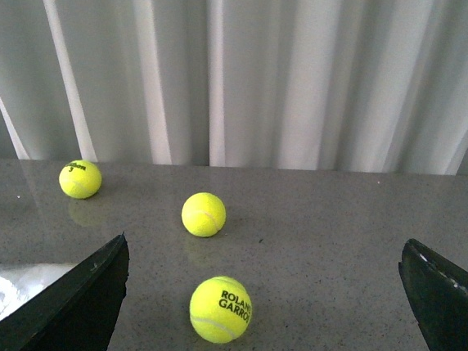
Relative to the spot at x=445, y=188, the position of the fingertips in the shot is lower.
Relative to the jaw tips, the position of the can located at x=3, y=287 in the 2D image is lower.
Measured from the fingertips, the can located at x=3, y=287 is 14.9 inches away.
